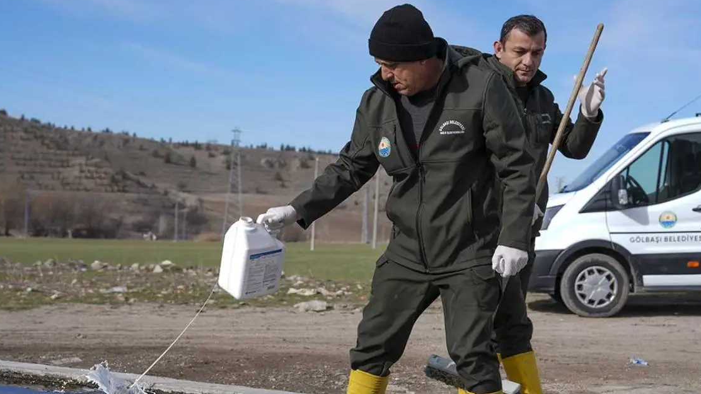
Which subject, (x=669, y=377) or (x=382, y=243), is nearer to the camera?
(x=669, y=377)

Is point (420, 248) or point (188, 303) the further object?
point (188, 303)

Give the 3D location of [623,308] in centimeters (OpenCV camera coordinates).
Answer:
(353, 144, 1222)

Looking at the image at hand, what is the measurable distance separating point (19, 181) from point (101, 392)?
230ft

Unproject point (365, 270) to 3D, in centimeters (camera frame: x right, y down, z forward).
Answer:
(32, 157, 2006)

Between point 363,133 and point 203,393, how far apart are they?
1.46 m

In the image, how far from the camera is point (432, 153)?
13.6 ft

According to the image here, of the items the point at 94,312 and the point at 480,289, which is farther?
the point at 94,312

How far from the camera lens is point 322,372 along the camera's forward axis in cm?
759

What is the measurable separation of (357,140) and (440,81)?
0.59 meters

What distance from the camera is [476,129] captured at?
412cm

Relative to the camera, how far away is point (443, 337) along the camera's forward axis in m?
9.86

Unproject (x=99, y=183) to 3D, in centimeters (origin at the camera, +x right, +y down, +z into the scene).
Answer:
(-2083, -110, 7834)

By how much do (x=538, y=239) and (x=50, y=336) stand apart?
577cm

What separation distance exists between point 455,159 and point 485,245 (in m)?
0.41

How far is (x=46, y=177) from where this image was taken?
7658 cm

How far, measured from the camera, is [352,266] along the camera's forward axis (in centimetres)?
2158

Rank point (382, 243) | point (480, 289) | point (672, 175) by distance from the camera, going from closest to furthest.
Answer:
point (480, 289) < point (672, 175) < point (382, 243)

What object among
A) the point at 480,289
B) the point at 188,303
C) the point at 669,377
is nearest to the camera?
the point at 480,289

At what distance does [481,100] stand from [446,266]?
0.74 metres

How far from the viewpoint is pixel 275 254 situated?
15.2 ft

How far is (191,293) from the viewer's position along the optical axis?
14207 mm

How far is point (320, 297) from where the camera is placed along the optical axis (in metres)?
13.6
